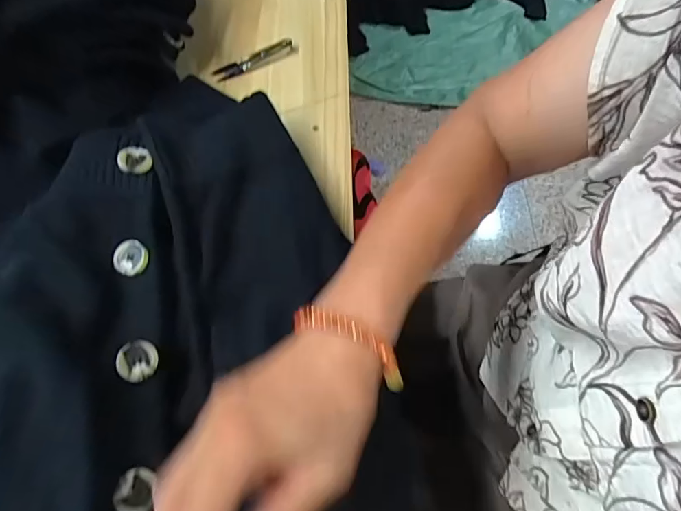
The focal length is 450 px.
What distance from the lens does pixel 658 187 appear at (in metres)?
0.216

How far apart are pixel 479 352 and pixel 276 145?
0.975ft

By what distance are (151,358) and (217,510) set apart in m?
0.147

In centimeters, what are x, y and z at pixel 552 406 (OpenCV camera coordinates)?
(15.8, 11.3, 33.8)

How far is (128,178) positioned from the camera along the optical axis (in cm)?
36.6

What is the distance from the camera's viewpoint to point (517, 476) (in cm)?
37.6

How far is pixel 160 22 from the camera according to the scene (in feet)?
1.536

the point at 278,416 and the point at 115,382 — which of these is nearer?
the point at 278,416

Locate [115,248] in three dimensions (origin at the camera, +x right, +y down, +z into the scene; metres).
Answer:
(-0.173, -0.005, 0.350)

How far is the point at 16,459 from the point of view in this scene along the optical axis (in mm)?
267

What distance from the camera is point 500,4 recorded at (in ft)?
5.969

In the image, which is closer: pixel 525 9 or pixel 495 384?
pixel 495 384

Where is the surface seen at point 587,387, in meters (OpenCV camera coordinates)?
(0.156, 0.083, 0.286)

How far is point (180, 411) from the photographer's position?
313mm

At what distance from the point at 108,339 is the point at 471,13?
193.5 cm

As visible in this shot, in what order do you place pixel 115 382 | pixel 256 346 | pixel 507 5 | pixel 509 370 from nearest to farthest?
pixel 115 382
pixel 256 346
pixel 509 370
pixel 507 5

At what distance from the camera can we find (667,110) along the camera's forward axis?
21.4cm

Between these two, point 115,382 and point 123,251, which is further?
point 123,251

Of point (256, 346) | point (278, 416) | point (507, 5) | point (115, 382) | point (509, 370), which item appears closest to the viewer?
point (278, 416)

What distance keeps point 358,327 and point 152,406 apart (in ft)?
0.546

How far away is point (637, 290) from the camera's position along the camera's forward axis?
0.226 metres

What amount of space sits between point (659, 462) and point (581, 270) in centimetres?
10.4

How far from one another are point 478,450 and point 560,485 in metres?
0.103
